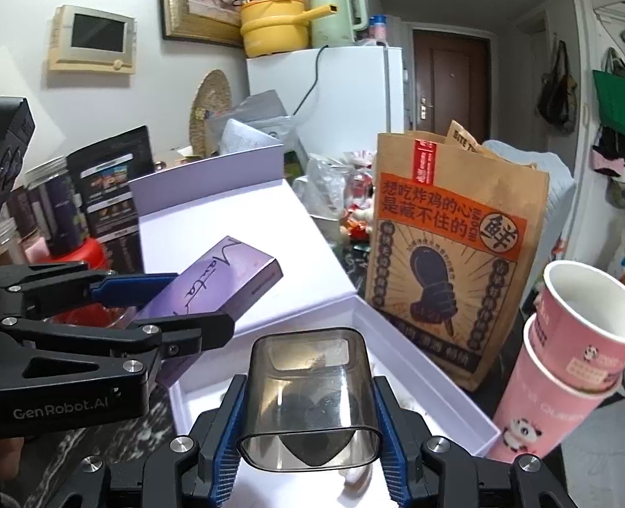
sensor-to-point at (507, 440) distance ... 18.0 centimetres
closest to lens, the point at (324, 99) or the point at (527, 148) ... the point at (324, 99)
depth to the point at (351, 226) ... 58.7 centimetres
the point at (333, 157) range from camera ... 100.9 centimetres
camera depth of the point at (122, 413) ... 7.8 centimetres
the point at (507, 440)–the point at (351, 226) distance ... 45.6 centimetres
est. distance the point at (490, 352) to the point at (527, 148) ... 276.1 centimetres
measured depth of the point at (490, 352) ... 25.6 centimetres
